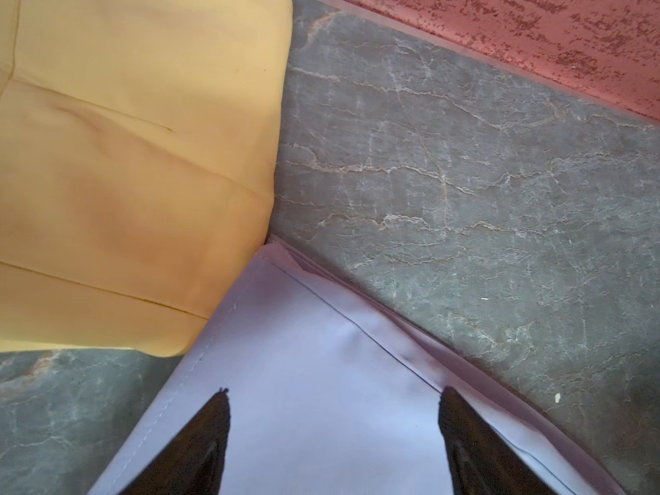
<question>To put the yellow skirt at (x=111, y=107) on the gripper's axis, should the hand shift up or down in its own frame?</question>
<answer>Up</answer>
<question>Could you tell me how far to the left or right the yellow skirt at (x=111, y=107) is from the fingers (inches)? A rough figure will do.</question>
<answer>Left: 5in</answer>
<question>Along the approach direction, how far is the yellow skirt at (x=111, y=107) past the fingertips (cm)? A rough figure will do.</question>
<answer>~12cm</answer>
